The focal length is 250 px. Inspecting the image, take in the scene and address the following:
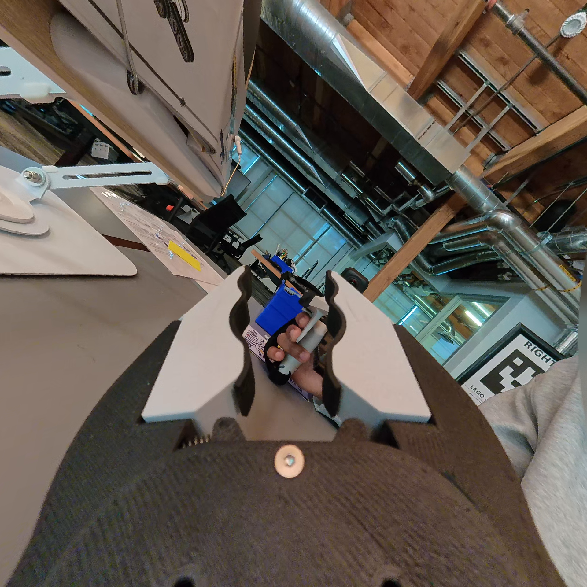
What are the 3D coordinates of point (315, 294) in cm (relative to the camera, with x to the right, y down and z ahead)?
(2.8, 0.2, 30.3)

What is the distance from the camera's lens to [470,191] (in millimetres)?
2507

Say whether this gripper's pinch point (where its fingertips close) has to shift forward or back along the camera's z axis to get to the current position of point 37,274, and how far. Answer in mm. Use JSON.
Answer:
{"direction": "forward", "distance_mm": 26}

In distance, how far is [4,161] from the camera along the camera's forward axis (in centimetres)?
27.5

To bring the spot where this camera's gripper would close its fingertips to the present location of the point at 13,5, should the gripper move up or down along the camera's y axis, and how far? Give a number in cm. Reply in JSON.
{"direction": "up", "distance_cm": 7.4}

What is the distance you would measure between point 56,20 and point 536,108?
3.543 meters

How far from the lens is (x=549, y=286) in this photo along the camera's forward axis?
2469mm

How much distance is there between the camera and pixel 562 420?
297 millimetres

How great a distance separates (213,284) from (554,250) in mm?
3227

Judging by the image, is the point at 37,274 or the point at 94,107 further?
the point at 37,274

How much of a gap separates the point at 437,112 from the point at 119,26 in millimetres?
3842

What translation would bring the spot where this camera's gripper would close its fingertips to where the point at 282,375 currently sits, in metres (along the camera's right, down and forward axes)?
(-0.015, 0.125, 0.177)

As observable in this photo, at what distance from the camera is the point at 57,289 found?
181mm

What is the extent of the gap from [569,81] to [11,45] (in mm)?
2620

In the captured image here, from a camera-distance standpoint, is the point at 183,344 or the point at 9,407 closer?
the point at 183,344

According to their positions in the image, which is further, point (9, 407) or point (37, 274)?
point (37, 274)

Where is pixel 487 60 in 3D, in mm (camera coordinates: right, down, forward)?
(1761, -2123, 2240)

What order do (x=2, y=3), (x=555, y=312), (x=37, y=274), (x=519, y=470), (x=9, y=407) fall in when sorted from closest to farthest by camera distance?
(x=2, y=3) → (x=9, y=407) → (x=37, y=274) → (x=519, y=470) → (x=555, y=312)

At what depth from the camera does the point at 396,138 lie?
256.2 centimetres

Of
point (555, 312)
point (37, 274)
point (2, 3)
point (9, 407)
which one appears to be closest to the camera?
point (2, 3)

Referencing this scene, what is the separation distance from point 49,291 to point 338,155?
5.270 m

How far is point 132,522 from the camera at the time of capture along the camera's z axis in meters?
0.042

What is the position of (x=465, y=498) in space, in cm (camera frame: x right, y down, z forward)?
(3.2, 3.8, 4.5)

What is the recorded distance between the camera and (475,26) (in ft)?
6.938

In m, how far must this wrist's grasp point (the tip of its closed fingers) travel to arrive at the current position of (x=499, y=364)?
0.931

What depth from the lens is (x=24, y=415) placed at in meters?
0.108
